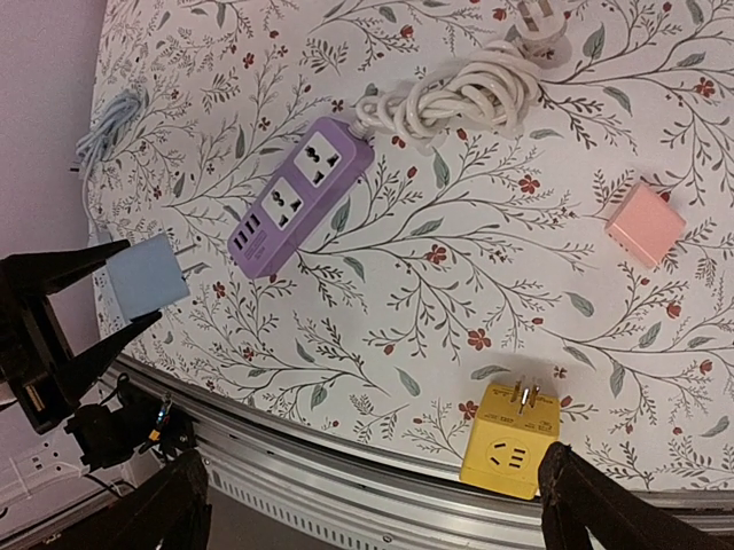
Prompt: Tell me if the point at (161, 116) is beyond 30 inches from the camera.
Response: Nope

Prompt: What distance separates the point at (126, 298) from the camera in inches?
Response: Roughly 7.7 inches.

Prompt: depth from camera for the point at (468, 408)
[inches]
Response: I'd estimate 12.0 inches.

